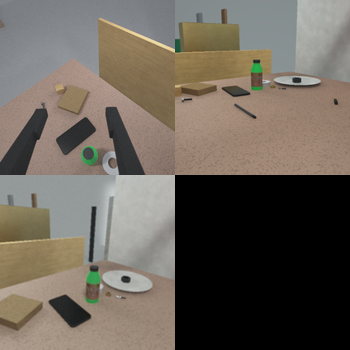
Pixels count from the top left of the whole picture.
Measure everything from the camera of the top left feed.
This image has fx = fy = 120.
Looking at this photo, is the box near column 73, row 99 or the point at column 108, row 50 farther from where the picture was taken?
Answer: The point at column 108, row 50
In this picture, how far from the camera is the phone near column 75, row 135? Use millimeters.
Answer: About 485 mm
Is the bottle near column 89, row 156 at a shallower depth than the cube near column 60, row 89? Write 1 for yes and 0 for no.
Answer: 1
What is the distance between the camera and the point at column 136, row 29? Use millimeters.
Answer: About 2256 mm
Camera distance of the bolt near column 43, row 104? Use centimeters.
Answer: About 57.4 cm
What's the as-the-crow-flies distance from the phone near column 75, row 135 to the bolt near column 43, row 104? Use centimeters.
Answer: About 21.1 cm
